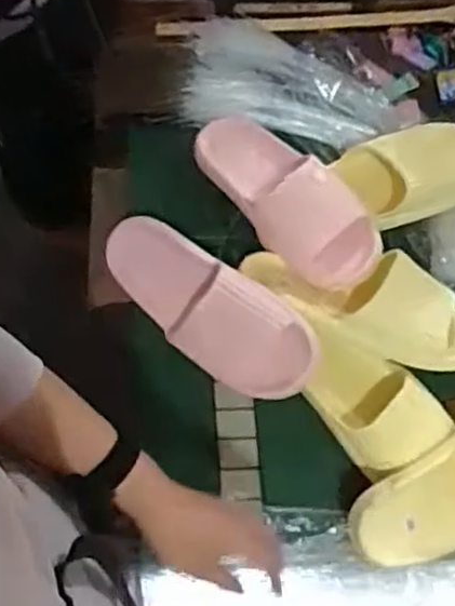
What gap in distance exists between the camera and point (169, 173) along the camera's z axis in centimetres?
86.1

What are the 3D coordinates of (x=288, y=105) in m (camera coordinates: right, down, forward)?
(0.070, -0.233, 0.872)

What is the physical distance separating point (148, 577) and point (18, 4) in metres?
0.567

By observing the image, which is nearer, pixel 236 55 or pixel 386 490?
pixel 386 490

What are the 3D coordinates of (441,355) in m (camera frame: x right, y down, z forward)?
(0.208, 0.052, 0.733)

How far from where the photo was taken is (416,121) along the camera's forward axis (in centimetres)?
88.3

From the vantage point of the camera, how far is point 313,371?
0.715m

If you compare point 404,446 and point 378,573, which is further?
point 404,446

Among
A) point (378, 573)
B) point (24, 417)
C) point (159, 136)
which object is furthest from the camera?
point (159, 136)

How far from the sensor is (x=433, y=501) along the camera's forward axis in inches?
27.13

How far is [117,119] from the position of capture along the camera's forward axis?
0.876 metres

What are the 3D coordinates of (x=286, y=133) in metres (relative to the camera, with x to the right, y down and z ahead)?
(0.070, -0.203, 0.883)

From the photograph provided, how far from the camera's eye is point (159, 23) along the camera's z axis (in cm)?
90.2

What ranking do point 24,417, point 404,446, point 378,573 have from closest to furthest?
1. point 24,417
2. point 378,573
3. point 404,446

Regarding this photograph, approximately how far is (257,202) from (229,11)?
28.5 cm

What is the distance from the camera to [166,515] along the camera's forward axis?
1.813 ft

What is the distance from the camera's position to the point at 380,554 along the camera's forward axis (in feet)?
2.187

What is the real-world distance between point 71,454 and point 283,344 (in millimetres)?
262

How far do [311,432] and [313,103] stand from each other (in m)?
0.388

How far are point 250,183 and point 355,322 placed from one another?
0.644 feet

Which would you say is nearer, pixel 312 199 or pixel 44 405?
pixel 44 405

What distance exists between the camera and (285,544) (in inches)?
27.47

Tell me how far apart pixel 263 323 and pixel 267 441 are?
124 millimetres
